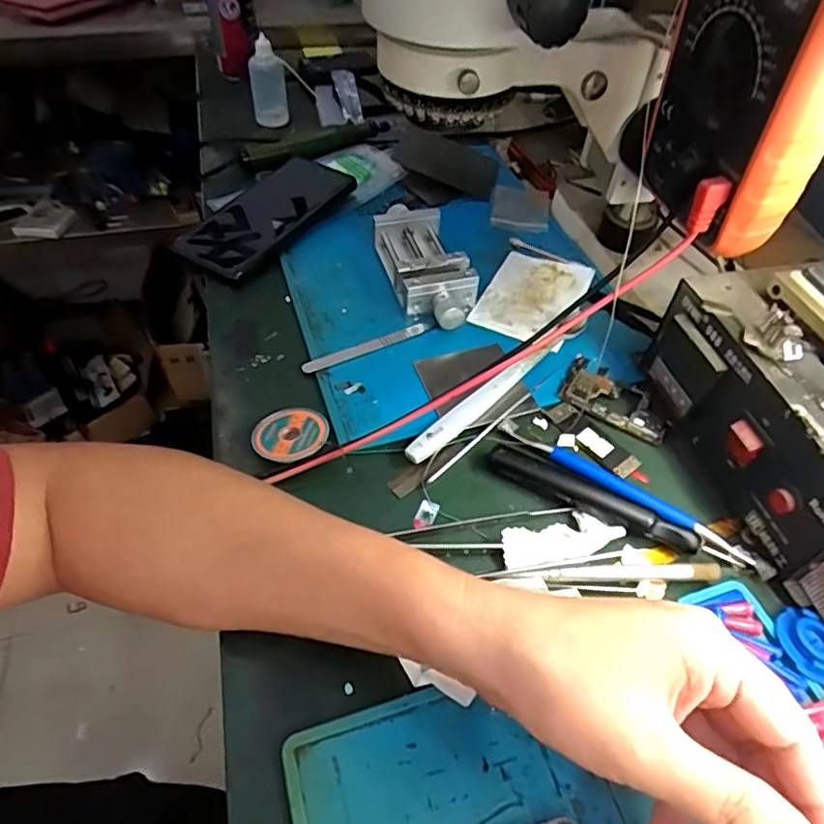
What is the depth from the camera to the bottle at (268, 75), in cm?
62.7
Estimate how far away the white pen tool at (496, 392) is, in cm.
39.4
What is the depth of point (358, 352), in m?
0.421
